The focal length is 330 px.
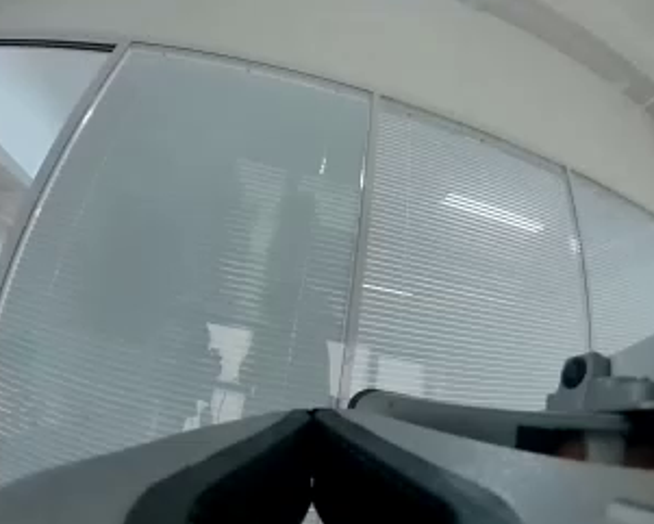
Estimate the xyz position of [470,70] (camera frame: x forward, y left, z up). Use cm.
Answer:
(151.7, -77.0, 101.2)

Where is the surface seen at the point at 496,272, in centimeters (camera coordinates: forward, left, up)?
(116.2, -63.9, -4.3)

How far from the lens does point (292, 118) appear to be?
1183 millimetres

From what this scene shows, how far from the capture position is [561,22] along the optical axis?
1.807 metres

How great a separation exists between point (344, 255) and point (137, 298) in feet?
2.117

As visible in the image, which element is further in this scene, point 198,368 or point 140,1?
point 140,1

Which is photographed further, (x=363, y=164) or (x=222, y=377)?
(x=363, y=164)

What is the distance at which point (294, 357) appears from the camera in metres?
0.913

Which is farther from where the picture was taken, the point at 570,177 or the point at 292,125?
the point at 570,177

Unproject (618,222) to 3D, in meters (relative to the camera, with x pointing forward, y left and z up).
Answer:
(1.470, -1.609, 0.207)

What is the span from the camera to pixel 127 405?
2.529ft

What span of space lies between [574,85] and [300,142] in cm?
205.4

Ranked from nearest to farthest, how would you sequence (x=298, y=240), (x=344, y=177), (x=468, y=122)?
(x=298, y=240) < (x=344, y=177) < (x=468, y=122)

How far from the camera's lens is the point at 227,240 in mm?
981

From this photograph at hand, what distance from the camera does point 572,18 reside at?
1.773m

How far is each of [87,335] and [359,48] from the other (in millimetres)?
1591

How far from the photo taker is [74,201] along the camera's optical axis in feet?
2.979

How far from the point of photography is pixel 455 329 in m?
1.052

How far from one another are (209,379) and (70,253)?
590 millimetres

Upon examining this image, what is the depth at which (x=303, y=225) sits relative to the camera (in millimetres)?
1051

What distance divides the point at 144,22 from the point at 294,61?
749mm

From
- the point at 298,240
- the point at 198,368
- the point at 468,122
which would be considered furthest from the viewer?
the point at 468,122

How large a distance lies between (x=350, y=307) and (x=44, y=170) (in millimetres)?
1151
